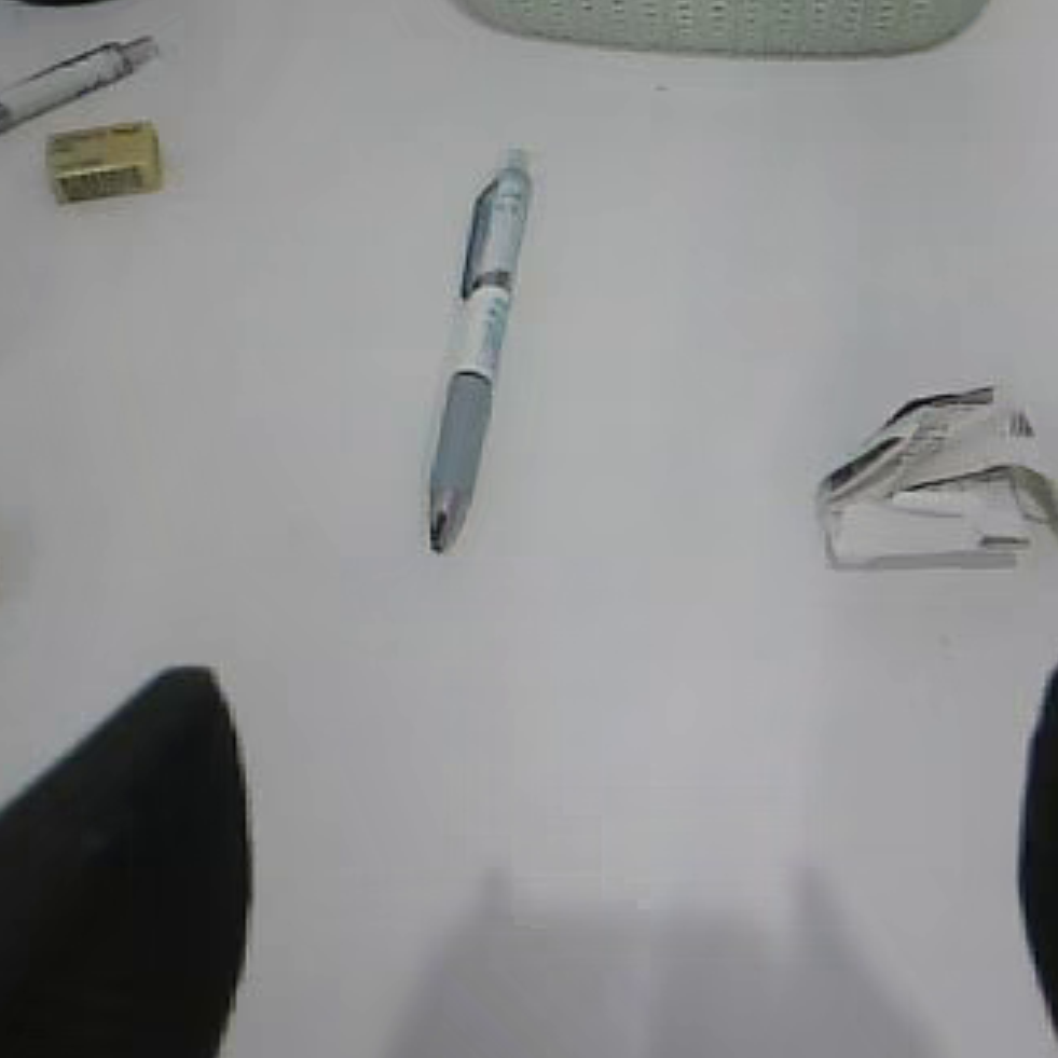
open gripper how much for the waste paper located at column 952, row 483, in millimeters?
Around 57 mm, I'd say.
